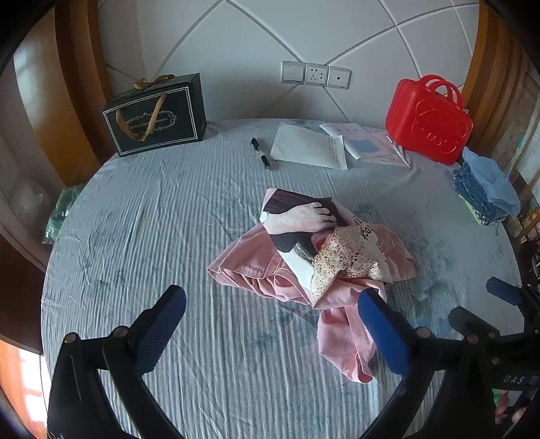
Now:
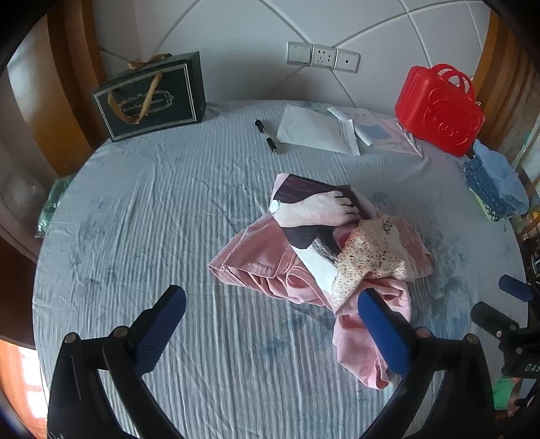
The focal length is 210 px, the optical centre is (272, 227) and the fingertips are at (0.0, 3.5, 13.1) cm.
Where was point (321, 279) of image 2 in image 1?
[302, 278]
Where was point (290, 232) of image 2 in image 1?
[276, 239]
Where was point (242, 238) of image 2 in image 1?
[236, 245]
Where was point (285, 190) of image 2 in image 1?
[273, 203]
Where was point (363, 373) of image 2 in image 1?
[346, 366]
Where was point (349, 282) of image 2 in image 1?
[324, 279]
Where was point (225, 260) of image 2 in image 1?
[221, 263]
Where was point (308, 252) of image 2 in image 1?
[290, 255]
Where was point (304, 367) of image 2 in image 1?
[291, 360]
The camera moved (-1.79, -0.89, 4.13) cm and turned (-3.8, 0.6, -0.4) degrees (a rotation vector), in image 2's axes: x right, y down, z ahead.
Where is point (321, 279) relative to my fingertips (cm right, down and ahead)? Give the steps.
Same point in image 1: (302, 278)
Lens distortion: too large to triangulate
Depth by eye ≈ 20.5 cm
Right of the camera ≈ 5.0 cm
Down from the camera ≈ 5.2 cm
From the fingertips = (right, down, depth) - fingertips = (5.0, 5.2, 20.5) - (0.0, 3.5, 13.1) = (5.0, 1.7, 7.4) cm
Between the fingers? no
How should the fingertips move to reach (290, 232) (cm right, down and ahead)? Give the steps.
Same point in image 1: (276, 239)
Lens distortion: small
With the camera's turn undone = (276, 239) rotated by (3.8, -0.6, 0.4) degrees = (274, 225)
Shift in x = 274 - 290 = -16 px
Pixels from centre = 274 - 272 = 2 px
Depth = (focal length × move right - pixels from centre × move ahead) / shift = (210 × (-1.79) - 2 × 4.13) / (-16) = (-375.9 - 8.26) / (-16) = -384.16 / (-16) = 24.0 cm
Right of the camera = (x - centre x) × depth / focal length = (290 - 272) × 24.0 / 210 = 2.1 cm
Down from the camera = (y - centre y) × depth / focal length = (232 - 227) × 24.0 / 210 = 0.6 cm
From the fingertips = (right, down, depth) - fingertips = (2.1, 0.6, 24.0) - (0.0, 3.5, 13.1) = (2.1, -2.9, 10.9) cm
Between the fingers? no
